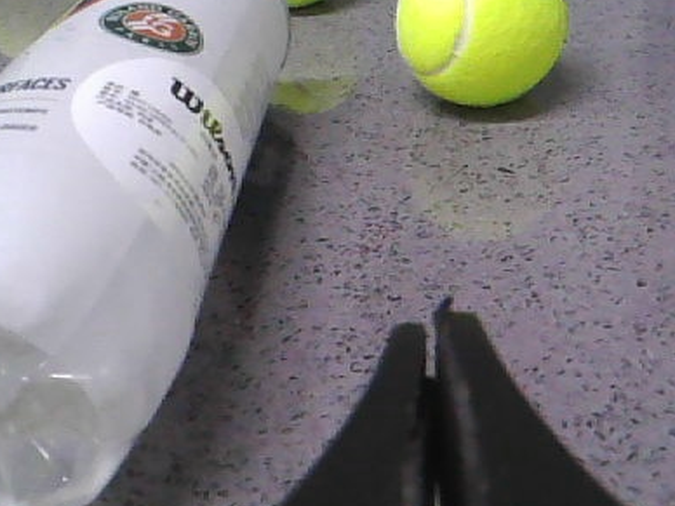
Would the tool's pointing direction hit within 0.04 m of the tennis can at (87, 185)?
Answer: No
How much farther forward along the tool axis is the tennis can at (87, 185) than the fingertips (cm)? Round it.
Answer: 7 cm
